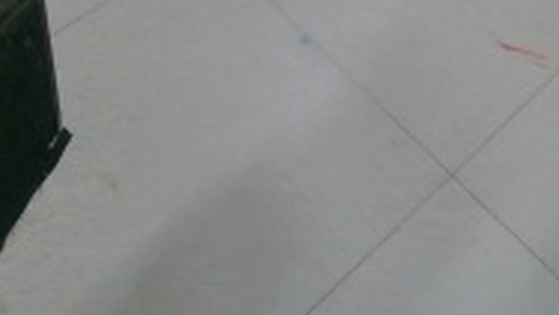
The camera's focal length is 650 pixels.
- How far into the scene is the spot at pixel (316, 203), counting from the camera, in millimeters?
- Looks like 149 mm.
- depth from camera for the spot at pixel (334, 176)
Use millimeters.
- The depth is 151 mm.
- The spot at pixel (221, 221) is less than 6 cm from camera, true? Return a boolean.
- False
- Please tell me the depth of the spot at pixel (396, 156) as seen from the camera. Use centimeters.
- The depth is 15 cm.
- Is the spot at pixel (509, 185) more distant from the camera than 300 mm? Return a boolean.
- False
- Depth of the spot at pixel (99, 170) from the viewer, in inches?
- Around 6 in.
